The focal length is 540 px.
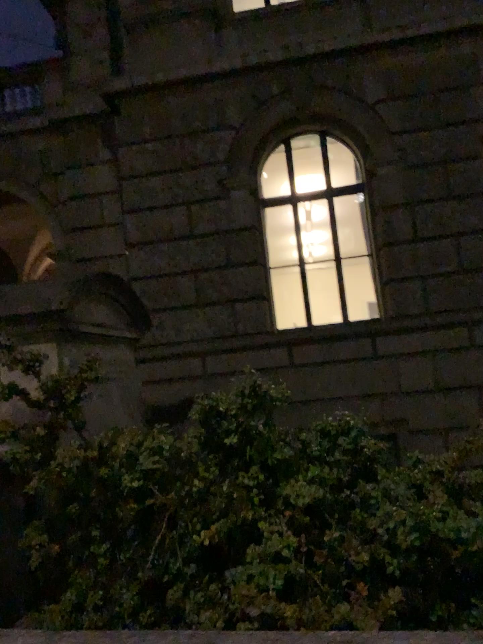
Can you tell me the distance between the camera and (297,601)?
1313mm

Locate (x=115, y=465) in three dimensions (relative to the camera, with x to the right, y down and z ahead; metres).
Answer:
(-0.35, 0.42, 1.50)

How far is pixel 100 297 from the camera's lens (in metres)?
4.33

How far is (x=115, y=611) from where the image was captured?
5.83 ft

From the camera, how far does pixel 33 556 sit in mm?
2443

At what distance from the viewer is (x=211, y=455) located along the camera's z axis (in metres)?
1.67

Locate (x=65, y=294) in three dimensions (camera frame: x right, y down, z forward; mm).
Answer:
(-1234, -146, 3797)

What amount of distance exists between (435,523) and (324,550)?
31cm

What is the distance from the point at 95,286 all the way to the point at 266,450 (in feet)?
9.78

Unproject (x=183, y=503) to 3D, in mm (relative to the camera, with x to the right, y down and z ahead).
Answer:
(-164, 542, 1552)

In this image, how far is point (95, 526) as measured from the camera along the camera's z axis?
212cm

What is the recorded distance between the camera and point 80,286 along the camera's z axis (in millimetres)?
4066

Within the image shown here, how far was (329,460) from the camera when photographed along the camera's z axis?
1.77 meters

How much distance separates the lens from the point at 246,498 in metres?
1.55
